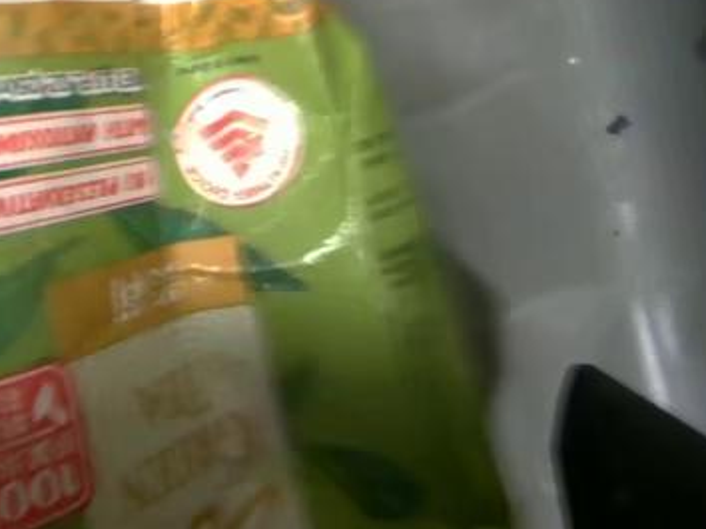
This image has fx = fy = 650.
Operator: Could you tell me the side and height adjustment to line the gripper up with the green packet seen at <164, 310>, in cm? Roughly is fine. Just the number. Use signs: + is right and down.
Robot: -1, -3
